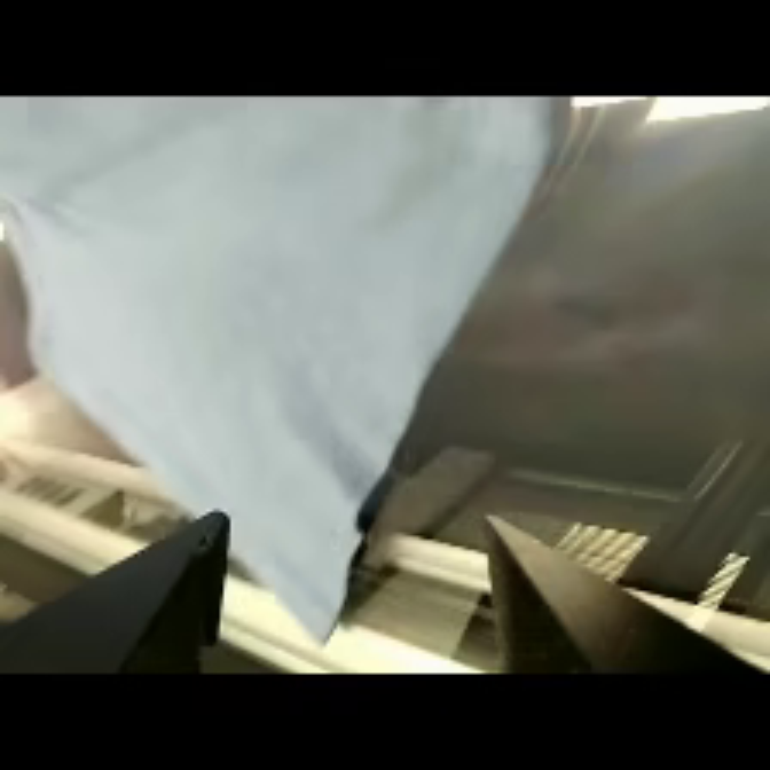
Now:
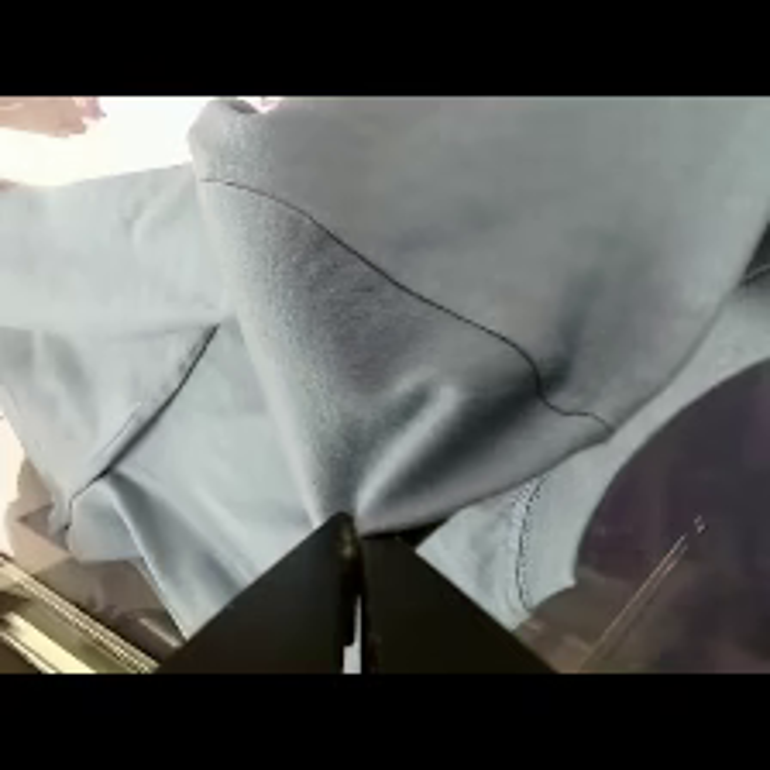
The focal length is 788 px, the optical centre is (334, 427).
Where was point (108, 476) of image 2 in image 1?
out of view
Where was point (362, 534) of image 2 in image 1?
on the gripper
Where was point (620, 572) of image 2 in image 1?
out of view
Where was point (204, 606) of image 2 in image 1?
[49, 284]
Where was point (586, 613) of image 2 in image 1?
out of view
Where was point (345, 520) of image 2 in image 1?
on the gripper
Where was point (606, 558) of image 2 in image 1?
out of view
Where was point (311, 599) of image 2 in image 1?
on the gripper
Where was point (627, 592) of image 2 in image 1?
out of view
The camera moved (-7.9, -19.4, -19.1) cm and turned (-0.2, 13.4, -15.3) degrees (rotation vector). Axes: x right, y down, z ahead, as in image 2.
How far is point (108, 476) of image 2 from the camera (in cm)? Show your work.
Match in image 1: out of view, so can't triangulate
Estimated depth ≈ 47.2 cm
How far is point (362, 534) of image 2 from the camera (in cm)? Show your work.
Match in image 1: it moves with the camera, so can't triangulate
Estimated depth ≈ 14.7 cm
